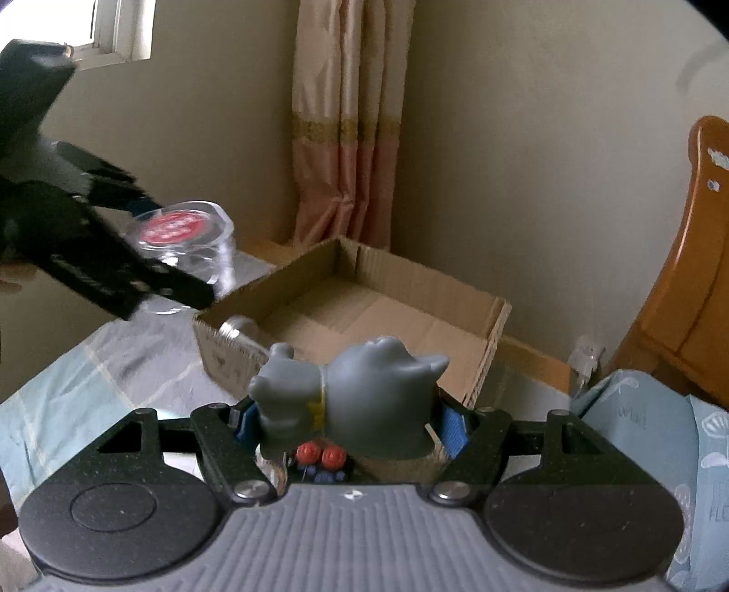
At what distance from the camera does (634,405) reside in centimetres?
46.3

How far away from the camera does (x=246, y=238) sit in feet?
2.59

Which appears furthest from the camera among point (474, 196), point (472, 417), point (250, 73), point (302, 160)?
point (474, 196)

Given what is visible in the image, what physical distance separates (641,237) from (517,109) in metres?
0.44

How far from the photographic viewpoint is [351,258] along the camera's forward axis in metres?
0.47

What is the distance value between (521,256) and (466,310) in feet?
1.77

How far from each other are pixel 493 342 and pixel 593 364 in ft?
2.29

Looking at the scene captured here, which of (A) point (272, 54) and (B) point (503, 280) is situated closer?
(A) point (272, 54)

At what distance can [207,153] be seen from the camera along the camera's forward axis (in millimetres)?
592

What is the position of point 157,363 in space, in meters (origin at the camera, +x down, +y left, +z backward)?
(0.058, 0.223, -0.338)

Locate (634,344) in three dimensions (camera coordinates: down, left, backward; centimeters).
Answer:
(6.9, -60.5, -54.3)

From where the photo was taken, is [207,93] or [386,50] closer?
[207,93]

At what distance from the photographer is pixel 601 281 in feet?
2.32

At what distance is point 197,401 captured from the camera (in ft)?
1.01

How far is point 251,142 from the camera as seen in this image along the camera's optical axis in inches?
25.95

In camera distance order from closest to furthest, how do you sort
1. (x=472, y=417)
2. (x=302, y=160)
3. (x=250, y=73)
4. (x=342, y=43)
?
(x=472, y=417) → (x=342, y=43) → (x=250, y=73) → (x=302, y=160)

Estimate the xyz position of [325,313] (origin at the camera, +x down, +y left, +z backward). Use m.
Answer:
(0.002, 0.036, -0.422)

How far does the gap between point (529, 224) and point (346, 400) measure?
33.52 inches

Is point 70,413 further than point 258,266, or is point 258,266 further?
point 258,266

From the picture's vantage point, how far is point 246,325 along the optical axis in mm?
317

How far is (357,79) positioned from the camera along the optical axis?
554mm

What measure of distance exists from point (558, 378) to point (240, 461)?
439 mm

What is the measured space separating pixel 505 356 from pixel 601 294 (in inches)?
21.99
